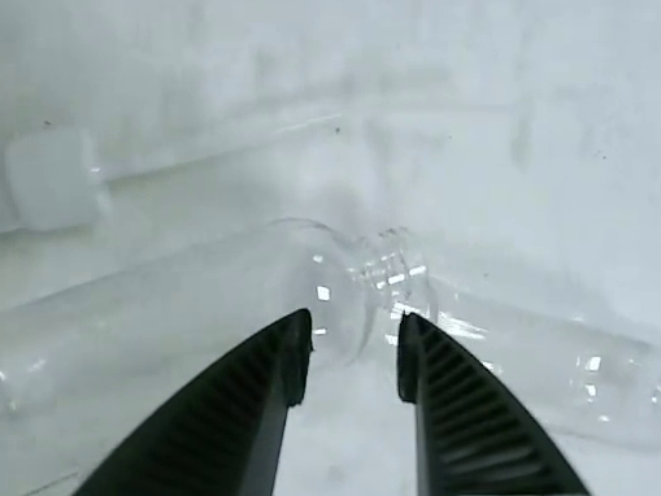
Operator: Checking: how far is the point at (300, 446) from my camera right now in cm? Leave out the unit.
Robot: 18.9
Operator: How far does the camera sit from the point at (543, 91) in cm? Leave out the unit.
Robot: 19.2
Operator: distance from the point at (300, 446) to the point at (122, 343) in cm? Leave out the unit.
Robot: 6.4
Operator: Which sits closer to the camera, the point at (111, 221) or the point at (231, 443), in this frame?
Robot: point at (231, 443)
Operator: From the camera, how far is the point at (122, 343) in cm? Leave out the unit.
Robot: 17.1
Operator: Compute the norm of the vector from the point at (111, 221) to the point at (149, 260). Give it in cm. Leave out the unit.
Robot: 1.5
